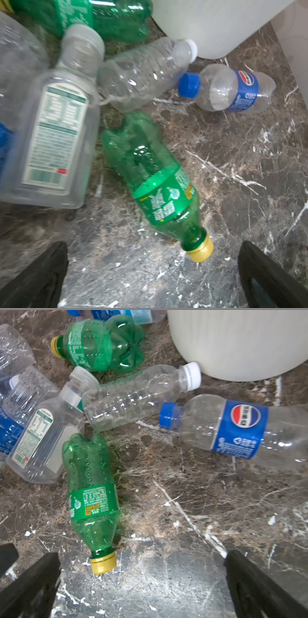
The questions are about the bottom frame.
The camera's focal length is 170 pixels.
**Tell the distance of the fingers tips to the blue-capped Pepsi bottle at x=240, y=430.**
Distance is 151 mm.

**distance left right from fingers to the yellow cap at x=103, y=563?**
I'd say 43 mm to the left.

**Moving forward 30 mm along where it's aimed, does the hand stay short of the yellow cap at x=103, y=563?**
yep

